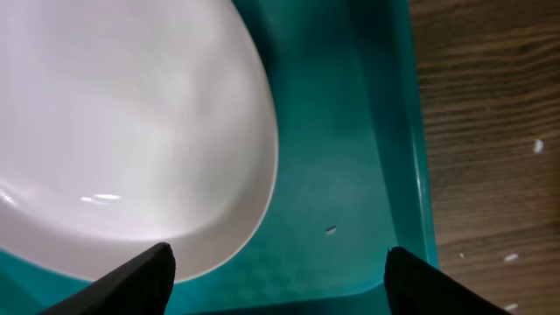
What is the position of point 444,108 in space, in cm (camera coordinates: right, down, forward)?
(6.8, -2.0, 11.8)

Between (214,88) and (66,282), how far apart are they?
0.663 feet

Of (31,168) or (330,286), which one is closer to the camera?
(31,168)

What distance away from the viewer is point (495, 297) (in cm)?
17.0

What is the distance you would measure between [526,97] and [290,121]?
95 mm

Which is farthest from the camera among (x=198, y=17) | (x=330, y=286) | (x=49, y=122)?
(x=330, y=286)

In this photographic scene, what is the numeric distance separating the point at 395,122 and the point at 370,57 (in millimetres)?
30

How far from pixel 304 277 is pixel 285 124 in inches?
4.04

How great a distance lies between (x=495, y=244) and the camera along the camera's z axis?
0.150 meters

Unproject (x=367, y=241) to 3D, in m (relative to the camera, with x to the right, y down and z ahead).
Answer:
(0.047, 0.045, 0.155)

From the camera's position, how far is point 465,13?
0.101 meters

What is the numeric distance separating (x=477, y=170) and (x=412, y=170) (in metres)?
0.030

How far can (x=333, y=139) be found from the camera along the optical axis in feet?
0.419

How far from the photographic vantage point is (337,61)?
0.112 metres

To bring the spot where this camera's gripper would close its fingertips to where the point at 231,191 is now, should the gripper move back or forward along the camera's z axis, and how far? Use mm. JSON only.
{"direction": "forward", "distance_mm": 37}

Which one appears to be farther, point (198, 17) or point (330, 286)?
point (330, 286)

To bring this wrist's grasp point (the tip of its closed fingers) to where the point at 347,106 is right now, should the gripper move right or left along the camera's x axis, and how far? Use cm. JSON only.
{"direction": "right", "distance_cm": 2.9}

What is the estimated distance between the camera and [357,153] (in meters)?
0.130

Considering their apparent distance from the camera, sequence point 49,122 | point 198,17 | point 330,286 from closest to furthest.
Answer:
1. point 198,17
2. point 49,122
3. point 330,286

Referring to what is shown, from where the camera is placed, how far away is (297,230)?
0.515 feet

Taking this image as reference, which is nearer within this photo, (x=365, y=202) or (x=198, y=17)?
(x=198, y=17)

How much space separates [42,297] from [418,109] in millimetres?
297

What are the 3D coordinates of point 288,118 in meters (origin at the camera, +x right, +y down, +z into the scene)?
(0.003, -0.017, 0.126)

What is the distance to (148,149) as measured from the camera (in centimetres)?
13.1

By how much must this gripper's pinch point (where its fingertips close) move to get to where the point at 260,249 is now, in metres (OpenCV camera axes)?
(-0.011, 0.021, 0.073)

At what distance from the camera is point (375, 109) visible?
0.391 feet

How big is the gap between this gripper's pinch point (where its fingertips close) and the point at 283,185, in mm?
52
